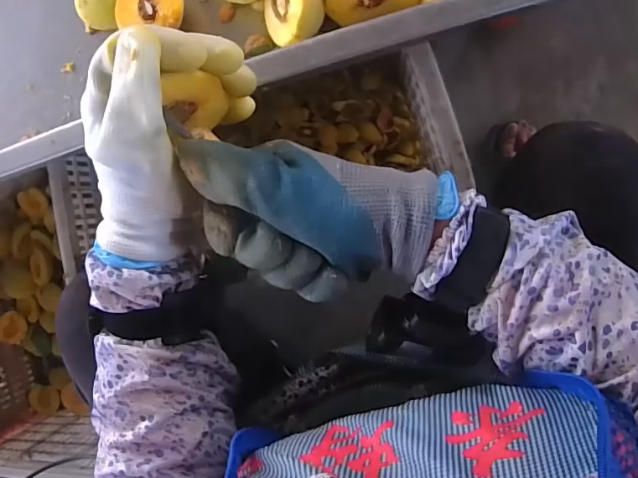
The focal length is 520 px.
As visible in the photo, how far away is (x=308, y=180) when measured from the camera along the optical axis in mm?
263

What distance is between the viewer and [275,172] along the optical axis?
10.33 inches

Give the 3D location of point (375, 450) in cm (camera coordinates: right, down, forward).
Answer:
(3.4, 11.8, 27.0)

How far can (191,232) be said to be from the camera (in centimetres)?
32.0

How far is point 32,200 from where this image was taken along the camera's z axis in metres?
0.726

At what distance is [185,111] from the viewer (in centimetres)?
28.8

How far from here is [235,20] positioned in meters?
0.383

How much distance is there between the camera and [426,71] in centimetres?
48.5

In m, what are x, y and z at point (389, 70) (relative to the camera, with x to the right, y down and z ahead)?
(0.101, -0.227, 0.679)

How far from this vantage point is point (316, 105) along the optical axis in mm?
671

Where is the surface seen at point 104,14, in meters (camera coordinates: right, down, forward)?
(-0.174, -0.183, 0.368)

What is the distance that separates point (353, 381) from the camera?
15.07 inches
